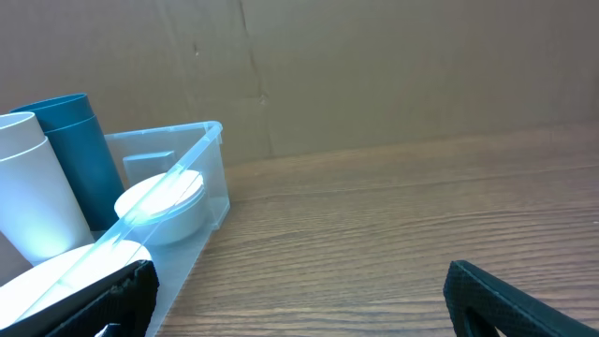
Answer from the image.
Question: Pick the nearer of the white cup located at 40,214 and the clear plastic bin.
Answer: The white cup

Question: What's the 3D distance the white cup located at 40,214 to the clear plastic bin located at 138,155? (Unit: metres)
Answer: Approximately 0.161m

